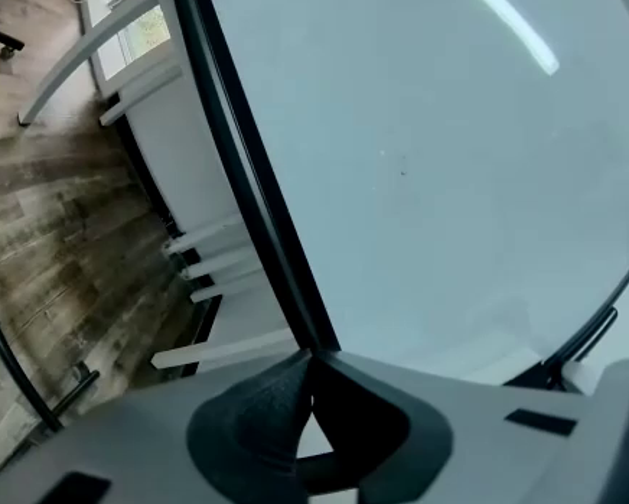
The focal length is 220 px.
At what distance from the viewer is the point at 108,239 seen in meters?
0.767

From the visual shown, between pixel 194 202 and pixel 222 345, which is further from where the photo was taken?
pixel 194 202

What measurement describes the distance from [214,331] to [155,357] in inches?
14.47

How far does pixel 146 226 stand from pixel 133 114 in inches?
25.22

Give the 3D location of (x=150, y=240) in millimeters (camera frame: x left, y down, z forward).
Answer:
(899, -56, 1028)

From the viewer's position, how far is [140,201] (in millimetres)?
1016

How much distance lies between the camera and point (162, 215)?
1138 millimetres

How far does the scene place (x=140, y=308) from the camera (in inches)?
32.87

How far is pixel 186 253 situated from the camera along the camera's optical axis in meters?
1.248

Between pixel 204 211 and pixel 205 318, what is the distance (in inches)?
25.66

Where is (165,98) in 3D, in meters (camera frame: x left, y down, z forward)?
(0.794, -0.809, 0.866)

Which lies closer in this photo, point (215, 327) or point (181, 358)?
point (181, 358)

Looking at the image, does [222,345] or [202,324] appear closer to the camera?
[222,345]

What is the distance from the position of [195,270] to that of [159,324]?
1.327ft

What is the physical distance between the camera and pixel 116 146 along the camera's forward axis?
34.55 inches

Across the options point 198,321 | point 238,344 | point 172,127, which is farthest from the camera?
point 198,321

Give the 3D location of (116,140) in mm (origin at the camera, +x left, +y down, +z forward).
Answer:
(1114, -614, 876)

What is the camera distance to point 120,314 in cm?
71.8

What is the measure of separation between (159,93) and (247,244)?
994 millimetres

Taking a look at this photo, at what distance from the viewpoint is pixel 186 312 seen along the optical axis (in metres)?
1.123

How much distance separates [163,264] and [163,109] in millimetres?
861

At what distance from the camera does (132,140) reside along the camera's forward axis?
0.925m

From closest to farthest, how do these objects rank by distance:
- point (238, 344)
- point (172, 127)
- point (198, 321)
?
point (238, 344) → point (172, 127) → point (198, 321)
